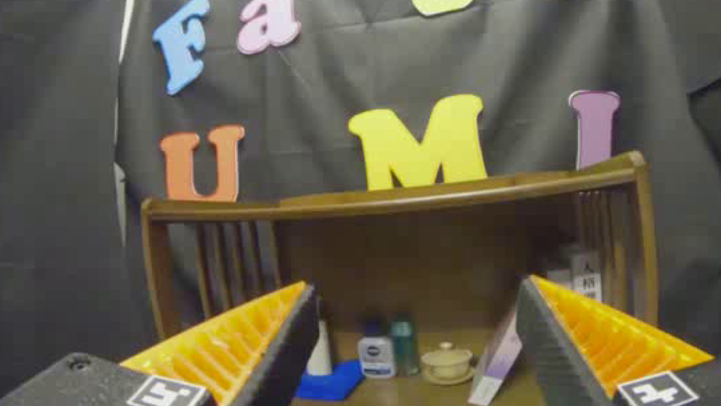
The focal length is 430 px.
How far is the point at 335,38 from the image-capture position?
116.0cm

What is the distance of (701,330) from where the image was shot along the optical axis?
83.3 centimetres

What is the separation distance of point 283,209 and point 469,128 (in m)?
0.724

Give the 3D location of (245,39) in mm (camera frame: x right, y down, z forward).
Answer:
(-384, -572, 1241)

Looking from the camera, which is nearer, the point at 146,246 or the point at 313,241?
the point at 146,246

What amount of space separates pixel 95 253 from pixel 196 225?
2.692 ft

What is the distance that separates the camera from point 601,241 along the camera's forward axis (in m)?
0.477

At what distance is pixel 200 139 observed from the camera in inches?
48.62

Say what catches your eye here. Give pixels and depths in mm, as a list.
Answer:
- small cream lidded pot (446,362): 662 mm
- small white bottle (377,353): 713 mm

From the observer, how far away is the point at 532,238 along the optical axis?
0.663m

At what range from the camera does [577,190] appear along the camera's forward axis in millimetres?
361

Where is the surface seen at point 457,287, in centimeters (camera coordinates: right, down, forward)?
(15.7, 16.9, 70.5)

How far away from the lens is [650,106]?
0.898 m

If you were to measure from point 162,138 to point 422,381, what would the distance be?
42.99 inches

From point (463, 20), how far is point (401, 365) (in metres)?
0.996

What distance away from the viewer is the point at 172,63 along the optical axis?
129.7 cm

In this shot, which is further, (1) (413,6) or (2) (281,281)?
(1) (413,6)
